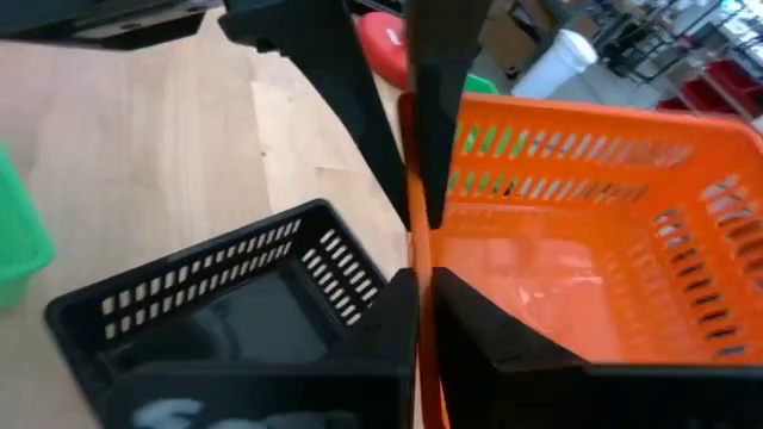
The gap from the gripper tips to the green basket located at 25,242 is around 15.8 centimeters.
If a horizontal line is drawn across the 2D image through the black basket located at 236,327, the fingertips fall above it.
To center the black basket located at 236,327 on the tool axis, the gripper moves 9.8 centimeters to the left and 8.6 centimeters down.
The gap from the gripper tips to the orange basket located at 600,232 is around 12.4 centimeters.
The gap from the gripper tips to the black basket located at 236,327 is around 16.2 centimeters.
